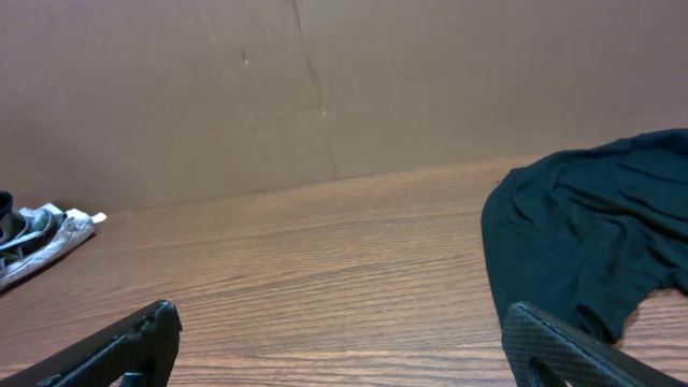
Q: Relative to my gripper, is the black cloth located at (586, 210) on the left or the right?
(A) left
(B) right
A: B
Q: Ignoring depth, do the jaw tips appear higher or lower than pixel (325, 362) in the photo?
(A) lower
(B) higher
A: B
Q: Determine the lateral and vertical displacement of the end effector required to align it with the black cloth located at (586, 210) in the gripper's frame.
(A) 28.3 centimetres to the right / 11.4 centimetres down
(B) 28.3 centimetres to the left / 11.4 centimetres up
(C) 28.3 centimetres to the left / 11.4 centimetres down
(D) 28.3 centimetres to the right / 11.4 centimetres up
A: A
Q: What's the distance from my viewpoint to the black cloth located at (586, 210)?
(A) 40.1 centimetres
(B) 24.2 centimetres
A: A
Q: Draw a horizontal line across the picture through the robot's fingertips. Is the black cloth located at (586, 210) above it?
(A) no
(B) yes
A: B
